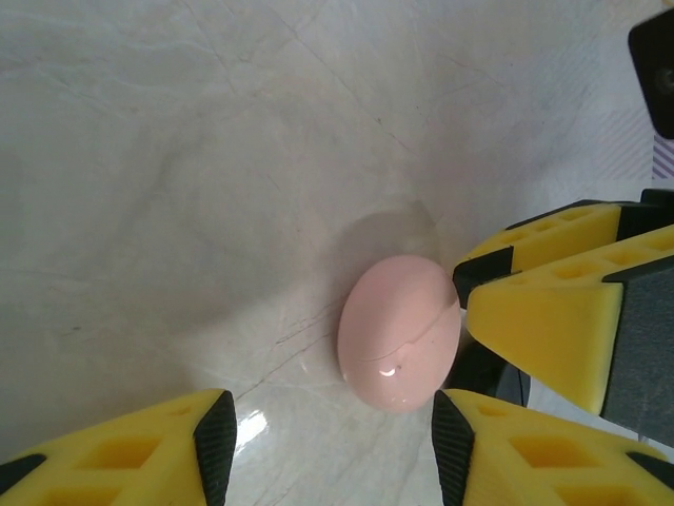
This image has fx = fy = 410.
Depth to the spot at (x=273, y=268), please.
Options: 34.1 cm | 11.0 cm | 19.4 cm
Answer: 11.0 cm
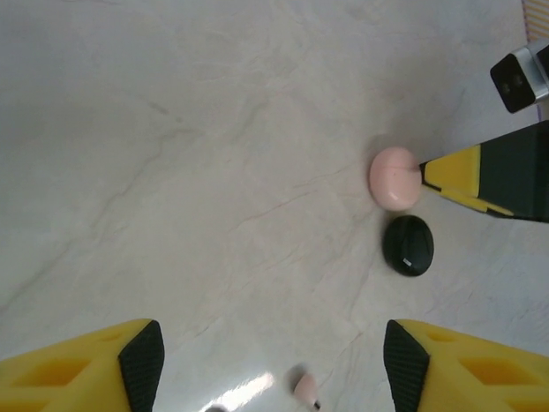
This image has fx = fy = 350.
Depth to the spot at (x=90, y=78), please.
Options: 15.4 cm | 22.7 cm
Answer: 15.4 cm
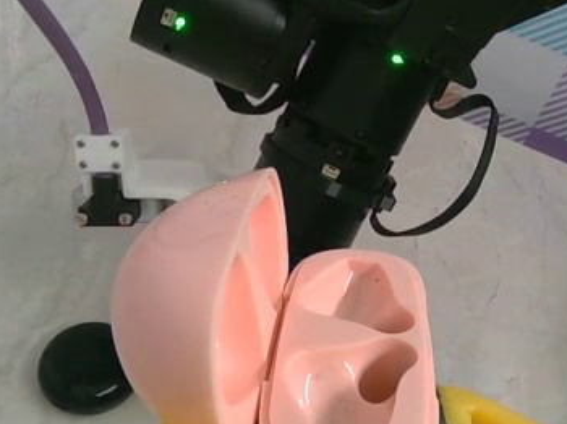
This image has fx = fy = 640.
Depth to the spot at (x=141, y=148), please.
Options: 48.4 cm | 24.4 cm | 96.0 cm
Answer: 48.4 cm
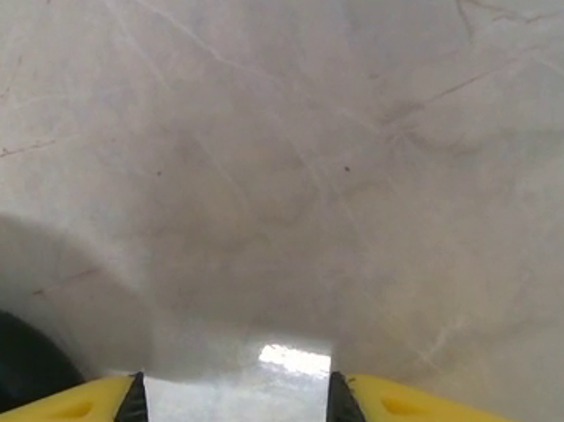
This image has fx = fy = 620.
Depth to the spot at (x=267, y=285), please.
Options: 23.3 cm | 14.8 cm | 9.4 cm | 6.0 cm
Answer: 9.4 cm
